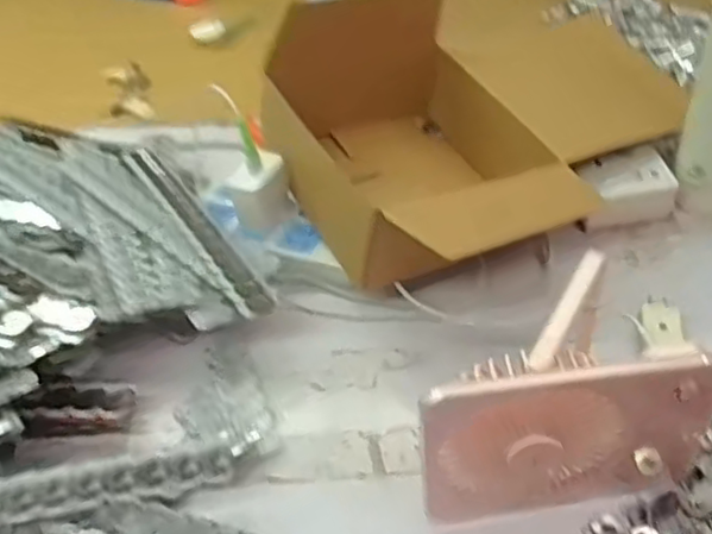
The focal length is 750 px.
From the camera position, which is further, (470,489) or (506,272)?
(506,272)

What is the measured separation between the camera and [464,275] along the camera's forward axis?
0.638 m

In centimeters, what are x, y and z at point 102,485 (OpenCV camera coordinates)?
(-14.7, 13.0, 48.8)

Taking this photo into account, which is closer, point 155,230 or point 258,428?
point 258,428

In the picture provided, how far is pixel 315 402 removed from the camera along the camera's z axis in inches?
22.29

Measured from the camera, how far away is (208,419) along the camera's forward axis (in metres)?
0.561

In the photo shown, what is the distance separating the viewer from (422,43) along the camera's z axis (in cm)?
70.9

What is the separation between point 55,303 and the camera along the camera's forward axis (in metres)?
0.544

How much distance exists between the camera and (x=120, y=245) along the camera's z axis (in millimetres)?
623

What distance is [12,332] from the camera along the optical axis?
53.0cm

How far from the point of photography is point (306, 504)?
51.0 centimetres

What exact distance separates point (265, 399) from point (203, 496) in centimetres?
8.0

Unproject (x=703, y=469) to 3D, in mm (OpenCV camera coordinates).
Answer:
(233, 136, 482)

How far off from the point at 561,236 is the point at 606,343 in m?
0.120

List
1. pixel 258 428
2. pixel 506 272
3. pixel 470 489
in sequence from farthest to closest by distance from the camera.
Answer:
pixel 506 272 > pixel 258 428 > pixel 470 489

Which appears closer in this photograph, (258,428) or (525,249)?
(258,428)

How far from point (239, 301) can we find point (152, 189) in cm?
16.8

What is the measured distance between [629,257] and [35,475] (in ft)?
1.537

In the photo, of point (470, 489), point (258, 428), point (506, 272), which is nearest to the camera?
point (470, 489)

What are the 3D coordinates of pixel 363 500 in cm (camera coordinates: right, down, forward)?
(0.7, 15.3, 51.0)

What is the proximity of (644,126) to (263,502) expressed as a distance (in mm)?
528

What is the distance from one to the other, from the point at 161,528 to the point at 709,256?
0.482 metres

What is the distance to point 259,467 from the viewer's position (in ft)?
1.737
